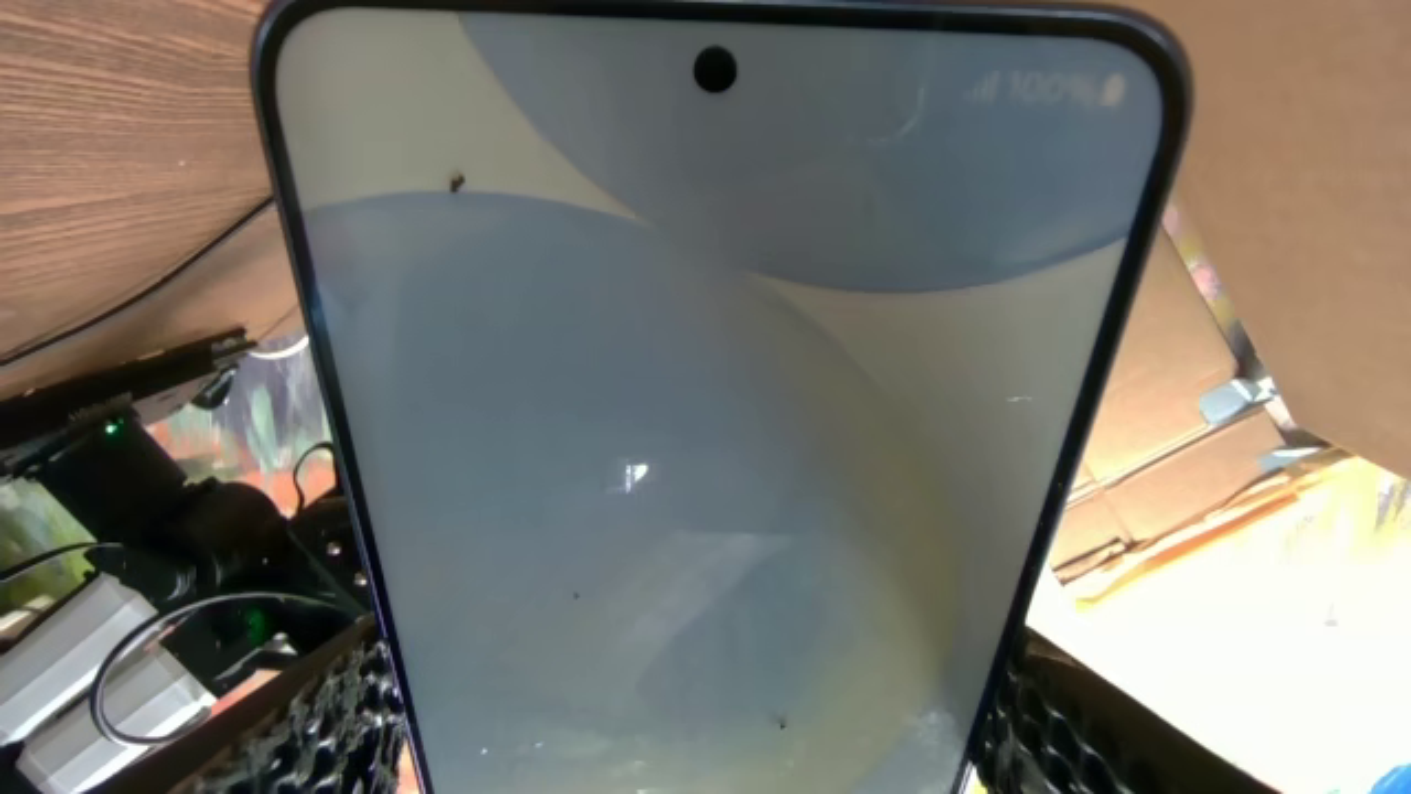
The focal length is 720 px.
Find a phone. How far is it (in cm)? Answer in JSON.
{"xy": [717, 243], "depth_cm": 6.4}
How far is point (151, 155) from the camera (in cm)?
30.2
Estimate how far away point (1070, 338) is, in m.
0.066
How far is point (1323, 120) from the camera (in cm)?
49.3
